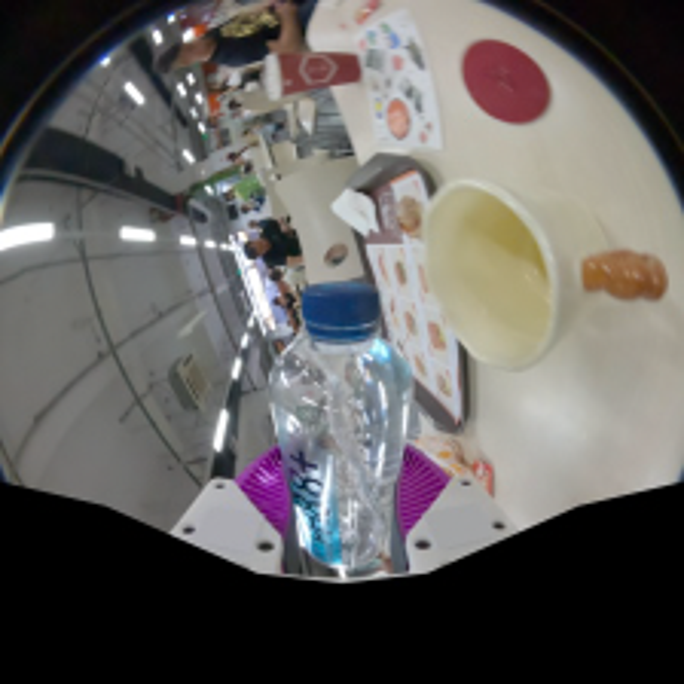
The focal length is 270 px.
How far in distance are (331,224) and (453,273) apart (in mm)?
547

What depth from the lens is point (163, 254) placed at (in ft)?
15.52

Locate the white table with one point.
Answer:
[596, 154]

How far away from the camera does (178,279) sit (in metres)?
5.29

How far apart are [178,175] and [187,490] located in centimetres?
708.1

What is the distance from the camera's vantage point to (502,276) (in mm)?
146

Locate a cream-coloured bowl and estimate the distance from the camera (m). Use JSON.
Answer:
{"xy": [502, 270], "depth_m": 0.147}

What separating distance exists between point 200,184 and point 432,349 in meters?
7.14

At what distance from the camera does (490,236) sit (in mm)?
138

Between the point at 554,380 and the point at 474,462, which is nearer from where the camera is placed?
the point at 554,380

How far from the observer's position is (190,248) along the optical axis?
19.840ft

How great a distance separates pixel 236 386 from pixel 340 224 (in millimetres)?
5956

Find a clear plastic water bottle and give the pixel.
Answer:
(340, 413)

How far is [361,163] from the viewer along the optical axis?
1.249ft

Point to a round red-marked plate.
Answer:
[502,83]

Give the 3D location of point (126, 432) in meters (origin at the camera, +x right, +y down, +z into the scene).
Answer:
(-2.916, 1.231, 2.488)

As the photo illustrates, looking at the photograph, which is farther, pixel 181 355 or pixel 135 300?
pixel 181 355

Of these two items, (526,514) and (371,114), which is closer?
(526,514)

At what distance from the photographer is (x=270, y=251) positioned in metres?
2.40

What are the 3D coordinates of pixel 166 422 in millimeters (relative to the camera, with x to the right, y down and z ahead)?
(-2964, 1377, 3574)

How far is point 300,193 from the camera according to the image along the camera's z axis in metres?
0.62
